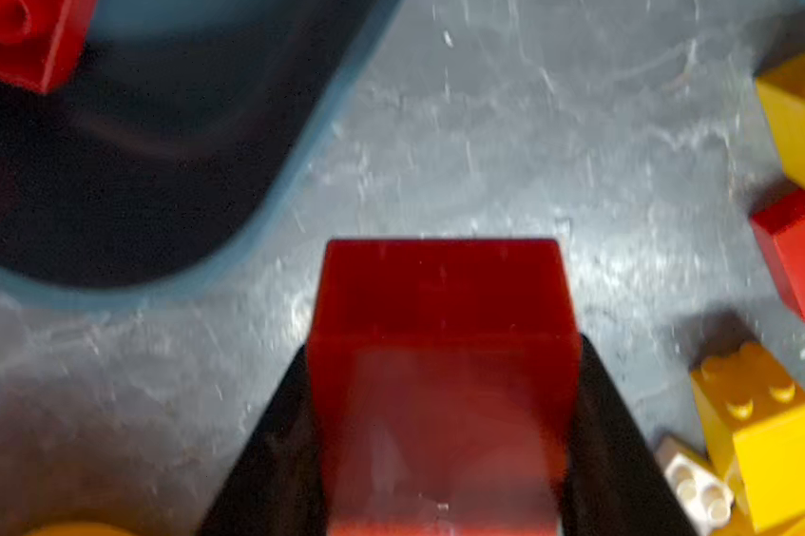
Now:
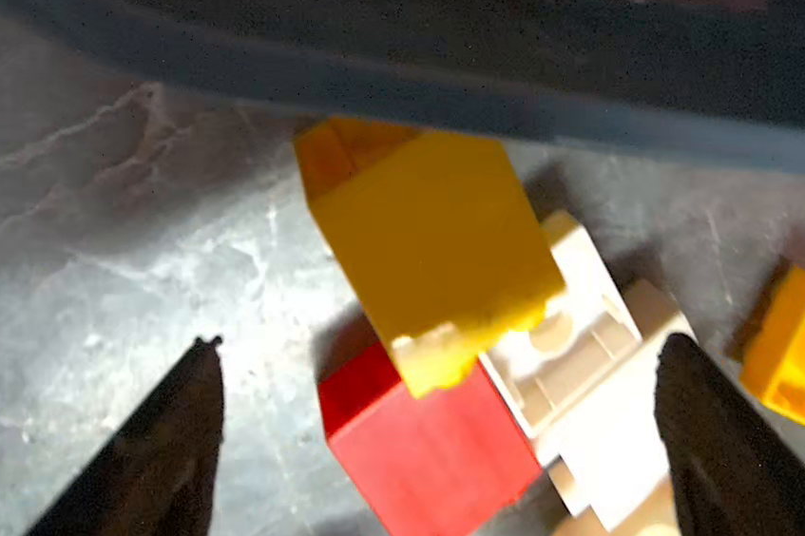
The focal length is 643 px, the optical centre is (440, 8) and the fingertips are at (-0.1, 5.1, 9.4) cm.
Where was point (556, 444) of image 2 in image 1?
out of view
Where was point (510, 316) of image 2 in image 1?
out of view
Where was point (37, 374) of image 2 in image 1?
[622, 184]
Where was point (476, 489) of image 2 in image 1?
out of view
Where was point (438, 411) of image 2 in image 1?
out of view
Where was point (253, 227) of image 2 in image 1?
[727, 125]
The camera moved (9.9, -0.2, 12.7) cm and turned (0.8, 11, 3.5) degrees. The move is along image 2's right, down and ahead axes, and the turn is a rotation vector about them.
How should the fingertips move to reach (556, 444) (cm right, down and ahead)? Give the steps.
Match in image 1: out of view, so can't triangulate
Depth ≈ 13.7 cm
Right of the camera ≈ 2.5 cm
Down from the camera ≈ 8.7 cm
Offset = (right, down, depth) - fingertips = (2.5, 8.7, 13.7) - (-0.1, 5.1, 9.4) = (2.6, 3.6, 4.3) cm
Between the fingers? no
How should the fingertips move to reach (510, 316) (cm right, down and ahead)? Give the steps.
Match in image 1: out of view, so can't triangulate
Depth ≈ 10.9 cm
Right of the camera ≈ 1.2 cm
Down from the camera ≈ 4.9 cm
Offset = (right, down, depth) - fingertips = (1.2, 4.9, 10.9) - (-0.1, 5.1, 9.4) = (1.3, -0.2, 1.5) cm
Between the fingers? maybe
